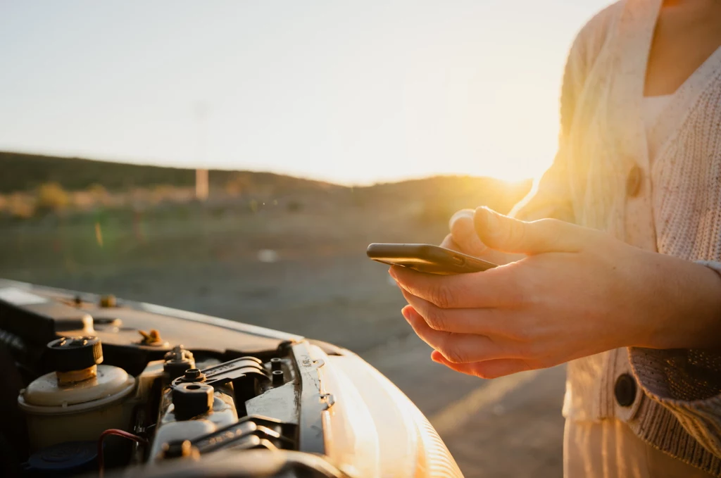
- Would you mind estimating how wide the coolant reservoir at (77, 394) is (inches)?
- 4.4in or so.
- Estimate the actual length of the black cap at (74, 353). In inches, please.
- It measures roughly 2.1in.
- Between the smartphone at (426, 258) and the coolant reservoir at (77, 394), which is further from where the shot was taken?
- The coolant reservoir is further away.
